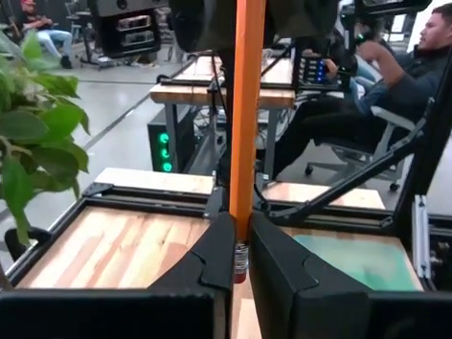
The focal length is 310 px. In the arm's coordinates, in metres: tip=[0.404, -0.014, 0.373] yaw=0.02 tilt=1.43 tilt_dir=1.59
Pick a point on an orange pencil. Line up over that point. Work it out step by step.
Orange pencil: pixel (246, 114)
Where the gripper would land: (246, 229)
Error right in the image ≈ -0.001 m
Error up in the image ≈ 0.000 m
Image right, in the arm's axes = (cos(yaw), sin(yaw)) = (cos(0.02), sin(0.02)) = (1.000, 0.020)
Image up, in the arm's axes = (-sin(yaw), cos(yaw)) = (-0.020, 1.000)
Move = error right × image right + error up × image up = -0.001 × (1.000, 0.020) + 0.000 × (-0.020, 1.000) = (-0.001, 0.000) m
New position = tip + move = (0.404, -0.014) + (-0.001, 0.000) = (0.403, -0.014) m
Length of the move = √((-0.001)² + 0.000²) = 0.001 m
Lined up already (within 0.02 m)? 0.001 < 0.02, so yes
